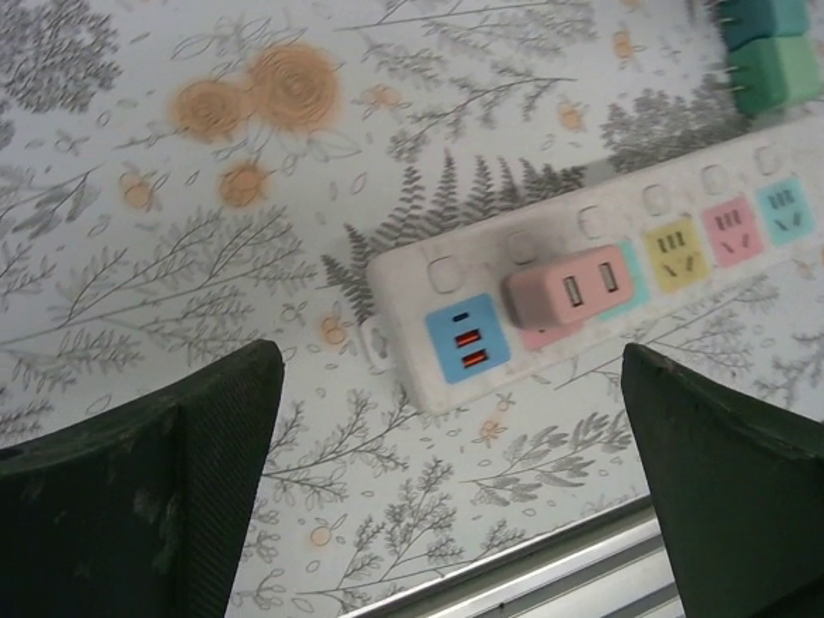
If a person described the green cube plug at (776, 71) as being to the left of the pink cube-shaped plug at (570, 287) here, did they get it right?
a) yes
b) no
b
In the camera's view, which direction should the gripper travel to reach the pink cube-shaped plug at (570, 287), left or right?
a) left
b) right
b
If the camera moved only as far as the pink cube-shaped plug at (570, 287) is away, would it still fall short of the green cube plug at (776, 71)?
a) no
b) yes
b
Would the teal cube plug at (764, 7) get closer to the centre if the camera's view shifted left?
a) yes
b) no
b
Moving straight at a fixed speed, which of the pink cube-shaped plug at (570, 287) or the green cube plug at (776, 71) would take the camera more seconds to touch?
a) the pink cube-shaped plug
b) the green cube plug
b
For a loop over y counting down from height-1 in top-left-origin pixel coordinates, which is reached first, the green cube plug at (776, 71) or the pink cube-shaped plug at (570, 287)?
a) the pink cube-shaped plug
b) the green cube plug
a
